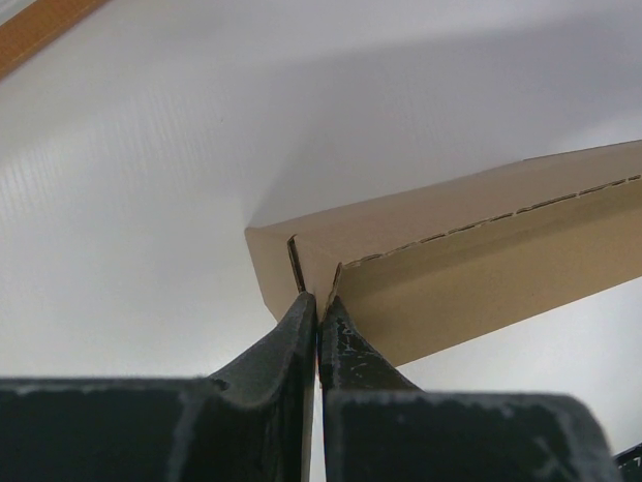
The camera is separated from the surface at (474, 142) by 38.9 centimeters.
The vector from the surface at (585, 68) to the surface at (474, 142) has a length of 14.7 centimeters.
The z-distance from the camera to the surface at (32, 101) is 30.8 centimeters.
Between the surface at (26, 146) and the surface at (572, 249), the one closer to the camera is the surface at (572, 249).
